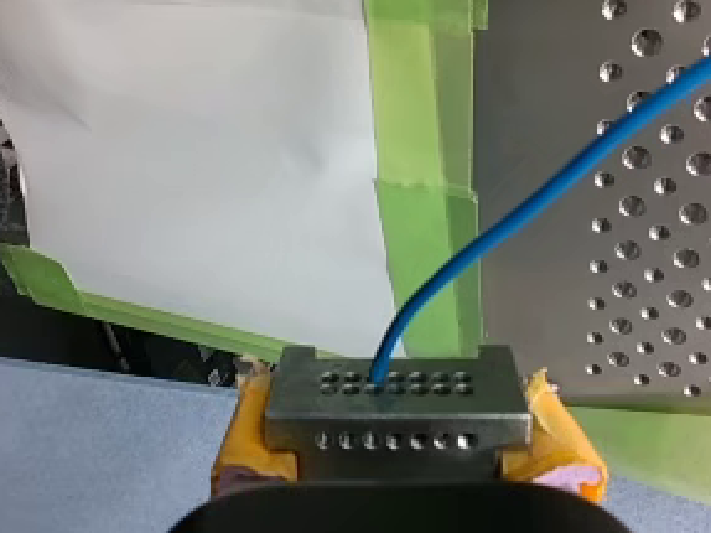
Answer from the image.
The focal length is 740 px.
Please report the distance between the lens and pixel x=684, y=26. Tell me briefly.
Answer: Around 0.218 metres.
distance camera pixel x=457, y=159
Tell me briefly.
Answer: Pixel x=457, y=159 sits about 0.286 metres away.
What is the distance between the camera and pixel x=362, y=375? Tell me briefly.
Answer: Pixel x=362, y=375 sits about 0.123 metres away.
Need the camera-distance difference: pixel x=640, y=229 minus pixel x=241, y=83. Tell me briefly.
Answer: Around -0.044 metres, I think.
